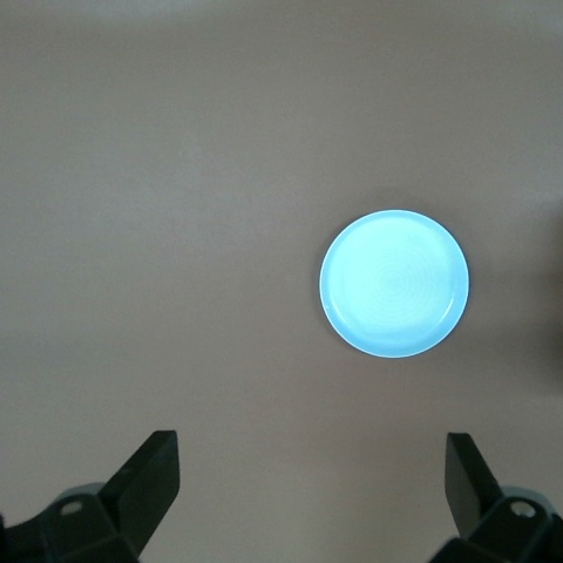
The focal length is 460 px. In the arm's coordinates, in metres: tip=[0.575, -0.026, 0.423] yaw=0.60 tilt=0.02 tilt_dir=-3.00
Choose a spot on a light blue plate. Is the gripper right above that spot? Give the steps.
Light blue plate: at (394, 284)
Going straight down, the gripper lands at: (338, 309)
Error right in the picture ~ 0.073 m
Error up in the picture ~ 0.030 m
Picture right, in the arm's axes = (cos(yaw), sin(yaw)) = (cos(0.60), sin(0.60)) = (0.825, 0.565)
Picture up, in the arm's axes = (-sin(yaw), cos(yaw)) = (-0.565, 0.825)
Move = error right * picture right + error up * picture up = 0.073 * (0.825, 0.565) + 0.030 * (-0.565, 0.825) = (0.043, 0.066) m
New position = tip + move = (0.575, -0.026) + (0.043, 0.066) = (0.618, 0.040) m
Length of the move = sqrt(0.043**2 + 0.066**2) = 0.079 m
Lined up (within 0.02 m)? 0.079 >= 0.02, so no
